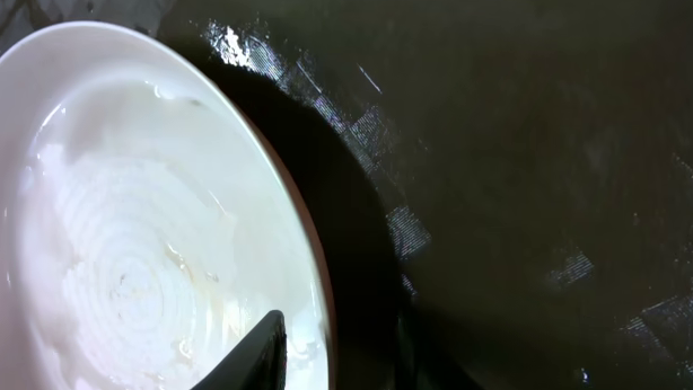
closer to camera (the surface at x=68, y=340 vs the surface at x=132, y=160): the surface at x=132, y=160
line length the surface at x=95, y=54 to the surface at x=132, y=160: 4 centimeters
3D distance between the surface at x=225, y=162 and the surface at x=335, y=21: 5 centimeters
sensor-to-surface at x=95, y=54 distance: 12 centimeters
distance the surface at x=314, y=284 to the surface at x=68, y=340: 13 centimeters
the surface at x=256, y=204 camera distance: 11 centimeters
